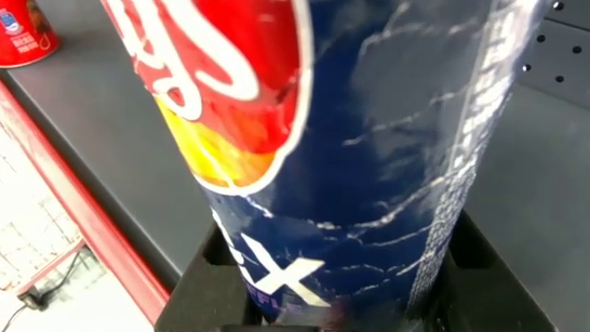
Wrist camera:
For point (82, 167) and point (490, 279), how much farther from the camera is the first?
(1) 386 mm
(2) 81 mm
(3) 176 mm
3
For point (138, 244) and point (342, 80), how much farther from the camera is the first?
(1) 169 mm
(2) 335 mm
1
For point (4, 305) and point (15, 58), how much farther from the camera is the first?
(1) 827 mm
(2) 423 mm
1
